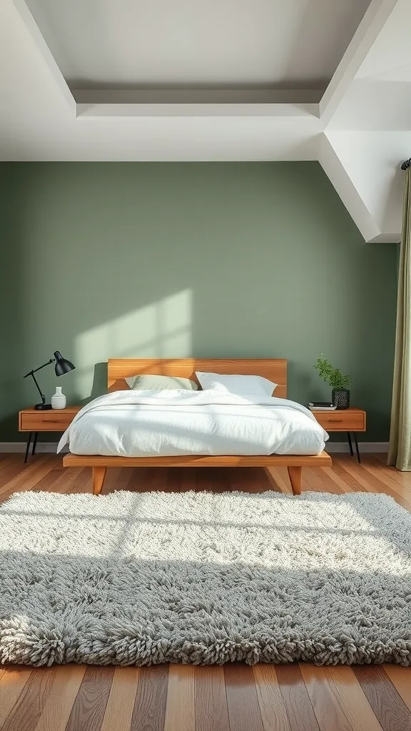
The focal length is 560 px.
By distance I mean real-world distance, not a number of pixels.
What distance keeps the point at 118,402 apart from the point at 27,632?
2.11 m

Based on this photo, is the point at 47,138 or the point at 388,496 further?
the point at 47,138

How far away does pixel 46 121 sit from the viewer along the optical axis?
163 inches

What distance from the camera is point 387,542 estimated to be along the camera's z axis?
8.40 ft

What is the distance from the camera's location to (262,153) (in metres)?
4.83

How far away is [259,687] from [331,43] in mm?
3725

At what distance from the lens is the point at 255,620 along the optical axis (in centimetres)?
179

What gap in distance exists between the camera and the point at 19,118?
4090 millimetres

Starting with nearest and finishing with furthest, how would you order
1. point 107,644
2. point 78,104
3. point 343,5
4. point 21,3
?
1. point 107,644
2. point 21,3
3. point 343,5
4. point 78,104

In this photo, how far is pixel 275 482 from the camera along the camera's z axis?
392cm

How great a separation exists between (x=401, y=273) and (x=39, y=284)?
3.11 metres

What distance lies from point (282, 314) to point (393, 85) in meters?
2.08

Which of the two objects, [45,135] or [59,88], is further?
[45,135]

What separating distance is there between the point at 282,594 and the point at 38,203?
13.9 ft

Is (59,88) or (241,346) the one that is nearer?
(59,88)

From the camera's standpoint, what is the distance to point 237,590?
79.0 inches

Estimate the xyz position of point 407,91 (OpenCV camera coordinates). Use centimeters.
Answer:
(133, -180, 371)

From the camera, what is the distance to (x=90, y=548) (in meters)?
2.45

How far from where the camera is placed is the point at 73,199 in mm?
5082

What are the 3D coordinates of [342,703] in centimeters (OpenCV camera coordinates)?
(36, 88, 148)

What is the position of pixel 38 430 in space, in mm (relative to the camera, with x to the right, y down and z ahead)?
(-1371, 529, 4625)

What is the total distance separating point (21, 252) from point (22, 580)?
3.63 meters

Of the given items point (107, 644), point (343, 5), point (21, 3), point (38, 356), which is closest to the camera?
point (107, 644)
